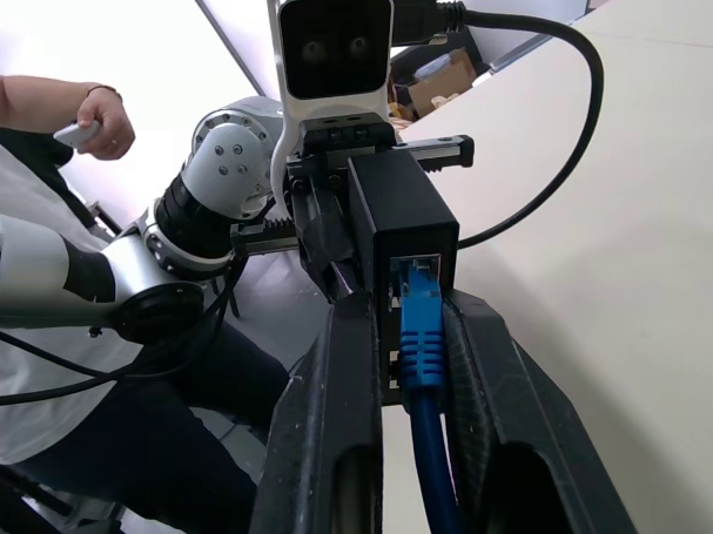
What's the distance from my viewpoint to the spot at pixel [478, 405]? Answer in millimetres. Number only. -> 63
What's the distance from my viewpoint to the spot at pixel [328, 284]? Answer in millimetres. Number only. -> 122
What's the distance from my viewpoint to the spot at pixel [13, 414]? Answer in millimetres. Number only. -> 459
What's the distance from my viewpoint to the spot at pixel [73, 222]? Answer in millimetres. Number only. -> 551
